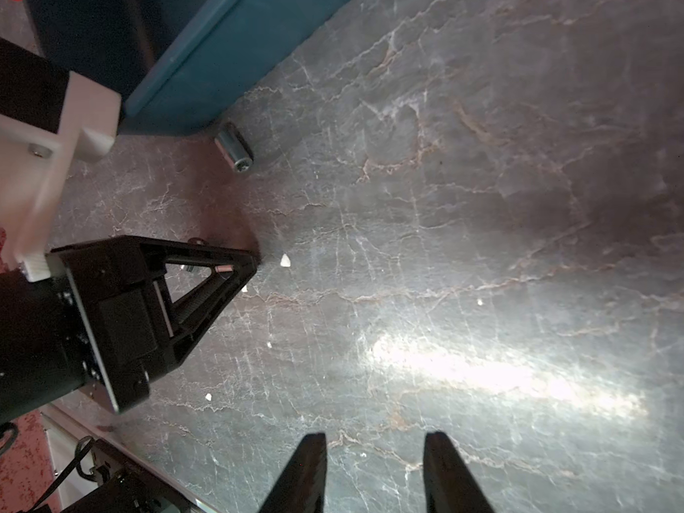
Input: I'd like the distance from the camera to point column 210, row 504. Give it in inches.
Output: 13.3 in.
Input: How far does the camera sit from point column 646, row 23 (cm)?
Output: 11.2 cm.
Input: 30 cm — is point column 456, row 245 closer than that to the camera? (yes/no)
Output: Yes.
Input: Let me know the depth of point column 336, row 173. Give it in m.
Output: 0.195 m.
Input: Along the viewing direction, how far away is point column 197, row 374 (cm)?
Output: 31.2 cm.
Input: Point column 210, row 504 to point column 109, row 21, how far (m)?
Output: 0.392 m.
